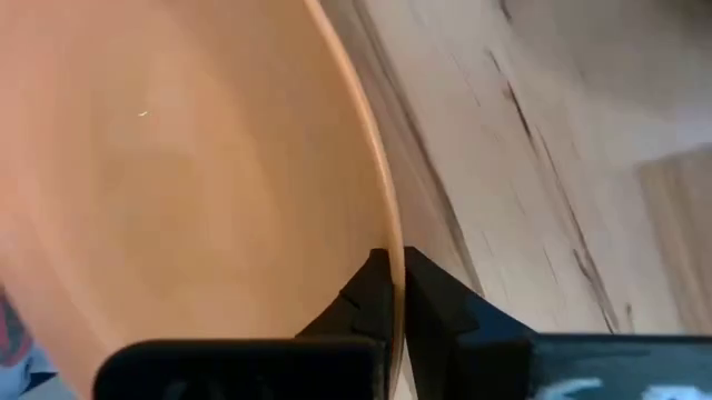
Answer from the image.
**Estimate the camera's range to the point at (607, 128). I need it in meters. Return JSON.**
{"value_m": 0.110}

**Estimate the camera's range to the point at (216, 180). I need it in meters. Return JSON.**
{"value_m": 0.145}

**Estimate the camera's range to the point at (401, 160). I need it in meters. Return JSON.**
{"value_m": 0.137}

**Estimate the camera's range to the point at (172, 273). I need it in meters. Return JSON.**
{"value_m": 0.161}

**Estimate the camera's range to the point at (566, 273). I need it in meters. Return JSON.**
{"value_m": 0.123}

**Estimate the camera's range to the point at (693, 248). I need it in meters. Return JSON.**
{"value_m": 0.108}

